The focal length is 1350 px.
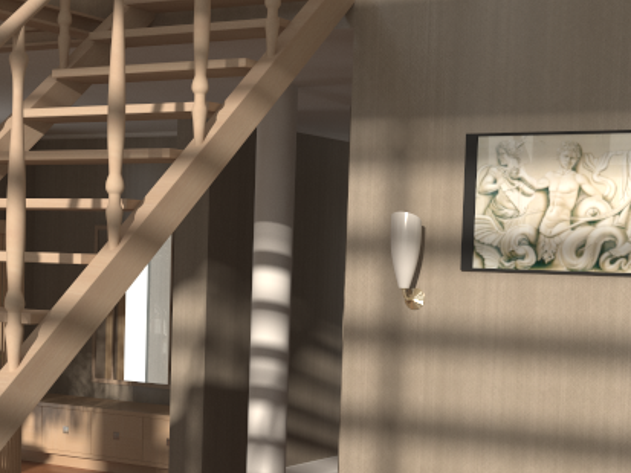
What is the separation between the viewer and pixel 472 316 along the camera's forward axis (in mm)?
4893

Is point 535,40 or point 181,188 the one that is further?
point 535,40

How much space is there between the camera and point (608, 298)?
4.64 m

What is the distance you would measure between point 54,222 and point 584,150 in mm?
6241

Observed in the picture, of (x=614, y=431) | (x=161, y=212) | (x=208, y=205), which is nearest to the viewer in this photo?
(x=161, y=212)

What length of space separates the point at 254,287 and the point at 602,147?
262 cm

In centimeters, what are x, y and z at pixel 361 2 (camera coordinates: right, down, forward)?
(17, -87, 516)

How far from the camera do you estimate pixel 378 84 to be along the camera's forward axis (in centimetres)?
512

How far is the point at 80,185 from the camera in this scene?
1011 cm

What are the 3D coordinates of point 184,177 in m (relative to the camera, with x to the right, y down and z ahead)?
(-0.41, -0.18, 4.24)

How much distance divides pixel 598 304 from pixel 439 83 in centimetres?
100

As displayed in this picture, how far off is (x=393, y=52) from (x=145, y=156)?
1.19m

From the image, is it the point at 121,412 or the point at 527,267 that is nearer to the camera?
the point at 527,267

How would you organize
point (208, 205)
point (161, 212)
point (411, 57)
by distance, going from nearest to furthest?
point (161, 212), point (411, 57), point (208, 205)

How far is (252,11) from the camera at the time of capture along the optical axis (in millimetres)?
5404

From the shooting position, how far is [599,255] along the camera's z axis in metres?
4.65

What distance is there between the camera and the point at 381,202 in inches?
201

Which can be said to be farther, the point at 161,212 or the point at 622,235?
the point at 622,235

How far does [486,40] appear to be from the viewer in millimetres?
4903

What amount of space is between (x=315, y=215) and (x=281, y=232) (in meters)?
2.51

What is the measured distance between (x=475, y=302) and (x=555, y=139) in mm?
638

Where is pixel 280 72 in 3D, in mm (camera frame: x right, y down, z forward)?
(-122, -560, 4723)

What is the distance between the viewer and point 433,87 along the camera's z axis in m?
5.00
